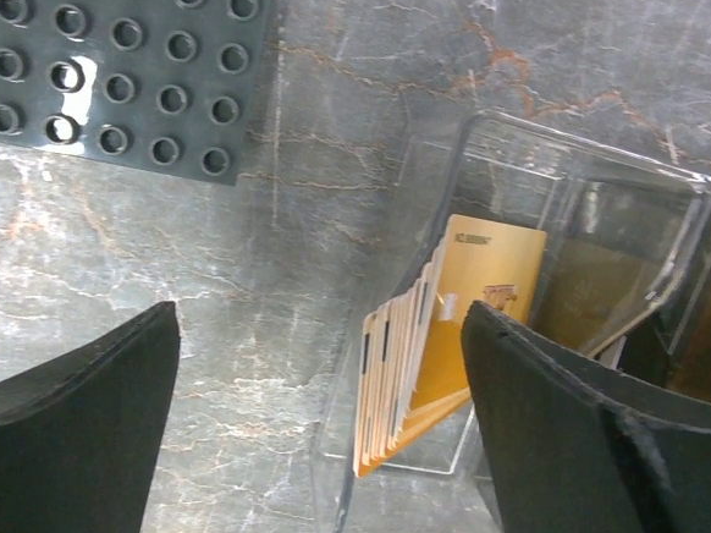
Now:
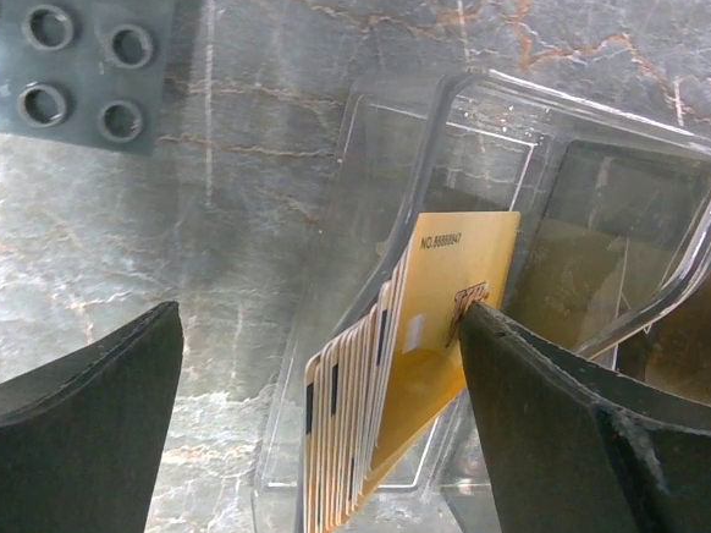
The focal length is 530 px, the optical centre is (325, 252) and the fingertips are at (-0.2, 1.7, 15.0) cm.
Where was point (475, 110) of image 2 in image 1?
[486, 143]
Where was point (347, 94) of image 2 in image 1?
[382, 142]
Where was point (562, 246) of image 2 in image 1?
[577, 260]
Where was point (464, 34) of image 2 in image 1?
[475, 95]
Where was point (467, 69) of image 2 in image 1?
[478, 113]
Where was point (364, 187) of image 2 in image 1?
[397, 214]
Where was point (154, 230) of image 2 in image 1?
[233, 244]
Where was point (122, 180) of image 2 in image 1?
[212, 205]
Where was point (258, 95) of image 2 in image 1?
[313, 143]
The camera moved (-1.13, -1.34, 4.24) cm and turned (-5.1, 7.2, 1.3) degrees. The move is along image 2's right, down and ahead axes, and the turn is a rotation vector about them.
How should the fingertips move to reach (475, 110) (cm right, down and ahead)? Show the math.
In image 1: (486, 143)
Lens distortion: small
Without the rotation = (486, 143) rotated by (5.1, -7.2, -1.3) degrees = (415, 94)
Parallax in x = 415 - 475 = -60 px
Pixels from centre = 415 - 325 = 90 px
Depth = (focal length * move right - pixels from centre * move ahead) / parallax = (530 * (-1.13) - 90 * 4.24) / (-60) = (-598.9 - 381.6) / (-60) = -980.5 / (-60) = 16.3 cm
Right of the camera = (x - centre x) * depth / focal length = (475 - 325) * 16.3 / 530 = 4.6 cm
Down from the camera = (y - centre y) * depth / focal length = (110 - 252) * 16.3 / 530 = -4.4 cm
From the fingertips = (right, down, depth) - fingertips = (4.6, -4.4, 16.3) - (-0.2, 1.7, 15.0) = (4.8, -6.1, 1.3) cm
If I closed now, would that point be between the fingertips? no
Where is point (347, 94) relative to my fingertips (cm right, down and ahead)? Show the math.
In image 1: (382, 142)
Lens distortion: small
Without the rotation = (382, 142) rotated by (5.1, -7.2, -1.3) degrees = (313, 92)
Parallax in x = 313 - 347 = -34 px
Pixels from centre = 313 - 325 = -12 px
Depth = (focal length * move right - pixels from centre * move ahead) / parallax = (530 * (-1.13) - (-12) * 4.24) / (-34) = (-598.9 - (-50.88)) / (-34) = -548.02 / (-34) = 16.1 cm
Right of the camera = (x - centre x) * depth / focal length = (347 - 325) * 16.1 / 530 = 0.7 cm
Down from the camera = (y - centre y) * depth / focal length = (94 - 252) * 16.1 / 530 = -4.8 cm
From the fingertips = (right, down, depth) - fingertips = (0.7, -4.8, 16.1) - (-0.2, 1.7, 15.0) = (0.9, -6.5, 1.1) cm
If I closed now, would that point be between the fingertips? no
